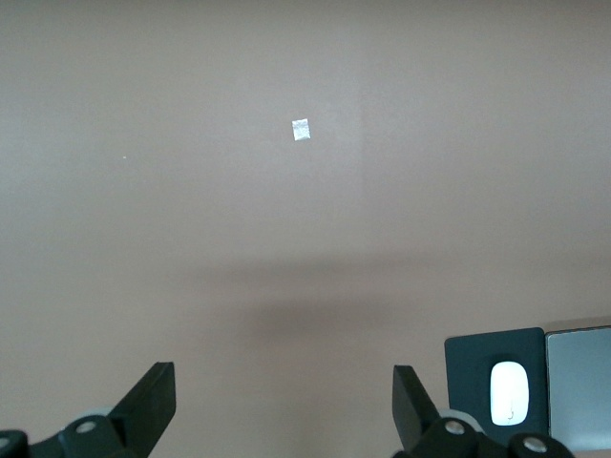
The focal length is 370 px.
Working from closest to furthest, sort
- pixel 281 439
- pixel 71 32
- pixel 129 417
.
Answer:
pixel 129 417, pixel 71 32, pixel 281 439

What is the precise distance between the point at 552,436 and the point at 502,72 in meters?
0.59

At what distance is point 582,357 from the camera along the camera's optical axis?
593mm

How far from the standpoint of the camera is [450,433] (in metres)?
0.10

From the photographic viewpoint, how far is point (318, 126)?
565 mm

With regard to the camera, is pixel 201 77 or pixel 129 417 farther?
pixel 201 77

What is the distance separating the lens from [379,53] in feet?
1.80

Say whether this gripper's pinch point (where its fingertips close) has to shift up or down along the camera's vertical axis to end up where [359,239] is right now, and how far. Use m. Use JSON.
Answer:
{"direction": "up", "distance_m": 0.053}

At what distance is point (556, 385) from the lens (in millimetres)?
600

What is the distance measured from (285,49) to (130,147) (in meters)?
0.28

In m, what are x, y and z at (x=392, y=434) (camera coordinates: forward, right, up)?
(0.627, 0.144, -0.344)

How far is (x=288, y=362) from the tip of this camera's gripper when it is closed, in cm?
47.7

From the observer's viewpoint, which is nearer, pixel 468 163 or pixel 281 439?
pixel 468 163

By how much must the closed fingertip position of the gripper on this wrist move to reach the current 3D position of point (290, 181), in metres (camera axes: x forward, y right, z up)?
(0.413, -0.017, 0.142)

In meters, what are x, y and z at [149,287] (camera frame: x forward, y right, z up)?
(0.605, -0.261, -0.090)

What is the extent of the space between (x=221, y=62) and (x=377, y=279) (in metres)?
0.41

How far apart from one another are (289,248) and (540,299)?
41.2cm

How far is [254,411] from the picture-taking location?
0.63m

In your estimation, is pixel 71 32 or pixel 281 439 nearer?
pixel 71 32

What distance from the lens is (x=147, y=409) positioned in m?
0.12

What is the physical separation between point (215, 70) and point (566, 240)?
60.6cm

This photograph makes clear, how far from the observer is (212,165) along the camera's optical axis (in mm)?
577

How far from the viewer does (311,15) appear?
54.3 centimetres

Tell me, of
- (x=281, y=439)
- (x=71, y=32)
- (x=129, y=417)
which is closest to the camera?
(x=129, y=417)

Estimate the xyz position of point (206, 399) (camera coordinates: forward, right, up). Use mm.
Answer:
(628, -174, -284)

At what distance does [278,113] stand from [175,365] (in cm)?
44.9

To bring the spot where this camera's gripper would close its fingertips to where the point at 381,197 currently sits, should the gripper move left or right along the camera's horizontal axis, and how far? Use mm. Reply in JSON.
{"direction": "right", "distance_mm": 124}
